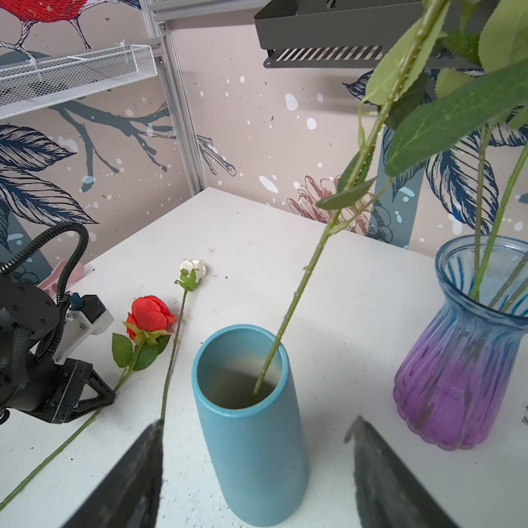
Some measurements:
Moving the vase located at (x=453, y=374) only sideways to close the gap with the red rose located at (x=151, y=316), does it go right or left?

left

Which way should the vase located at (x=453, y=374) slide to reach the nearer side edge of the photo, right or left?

right

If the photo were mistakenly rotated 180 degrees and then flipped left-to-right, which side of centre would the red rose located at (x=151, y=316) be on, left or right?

left

